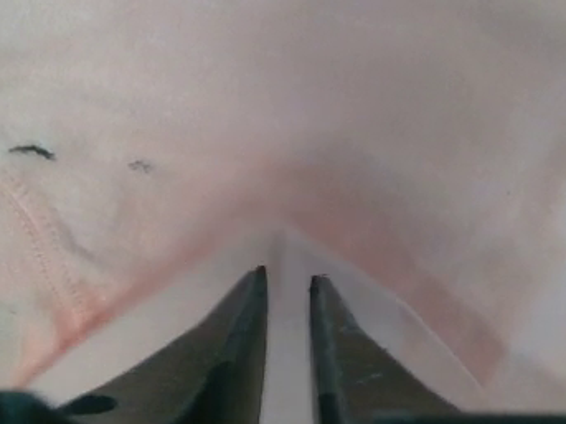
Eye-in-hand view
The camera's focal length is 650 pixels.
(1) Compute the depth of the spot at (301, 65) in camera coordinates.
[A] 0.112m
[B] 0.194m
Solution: [B] 0.194m
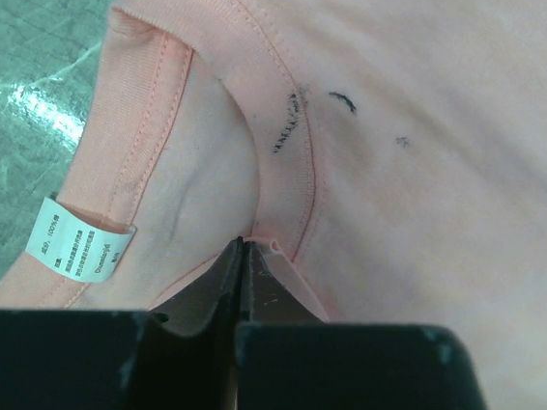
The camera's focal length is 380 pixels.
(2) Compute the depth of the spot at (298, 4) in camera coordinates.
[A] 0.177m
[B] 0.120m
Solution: [B] 0.120m
